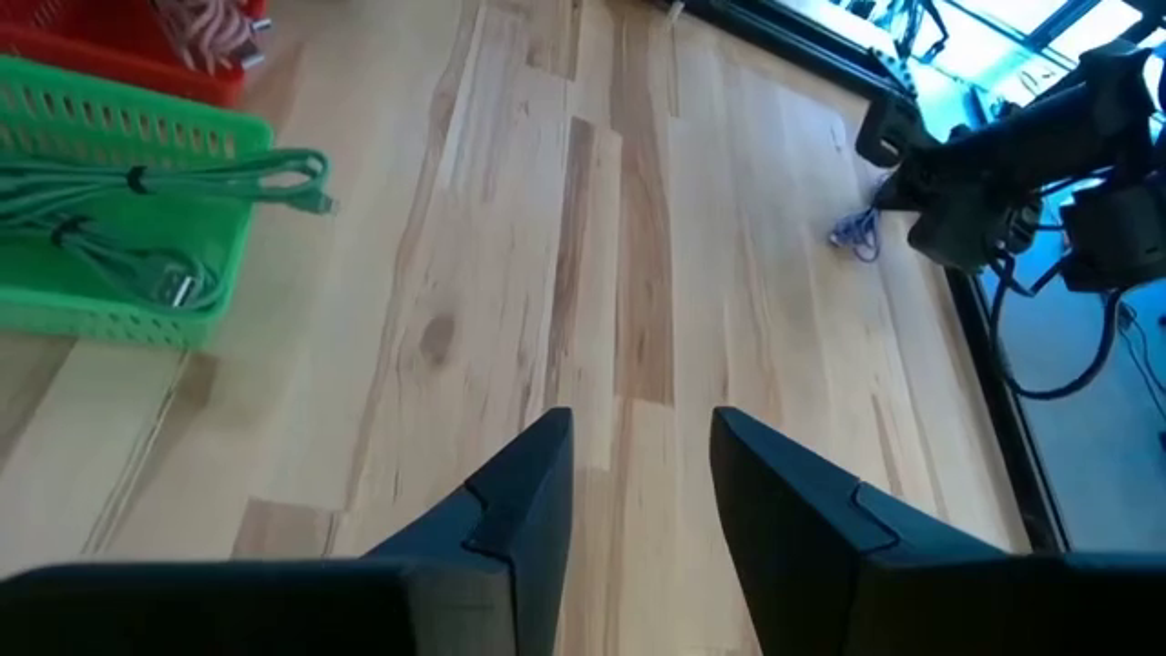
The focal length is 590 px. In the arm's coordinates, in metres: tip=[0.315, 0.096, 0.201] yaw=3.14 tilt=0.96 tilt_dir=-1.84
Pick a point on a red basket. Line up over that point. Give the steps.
Red basket: at (50, 37)
Going straight down, the gripper lands at: (455, 590)
Error right in the picture ≈ -0.215 m
Error up in the picture ≈ 0.202 m
Picture right, in the arm's axes = (cos(yaw), sin(yaw)) = (cos(3.14), sin(3.14)) = (-1.000, 0.002)
Picture up, in the arm's axes = (-sin(yaw), cos(yaw)) = (-0.002, -1.000)
Move = error right × picture right + error up × picture up = -0.215 × (-1.000, 0.002) + 0.202 × (-0.002, -1.000) = (0.215, -0.202) m
New position = tip + move = (0.315, 0.096) + (0.215, -0.202) = (0.530, -0.106) m
Distance to move = √(0.215² + (-0.202)²) = 0.295 m
Lined up to begin with (within 0.02 m)? 0.295 ≥ 0.02, so no
